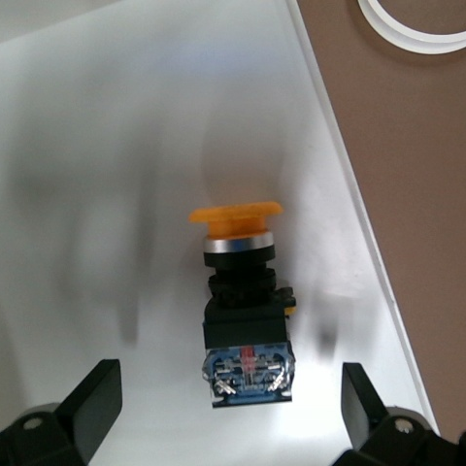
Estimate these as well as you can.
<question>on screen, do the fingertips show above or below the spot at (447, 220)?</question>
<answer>below</answer>
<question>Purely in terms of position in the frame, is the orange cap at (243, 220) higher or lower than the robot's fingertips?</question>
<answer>higher</answer>
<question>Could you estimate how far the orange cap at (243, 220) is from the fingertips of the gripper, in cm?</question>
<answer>6.7</answer>
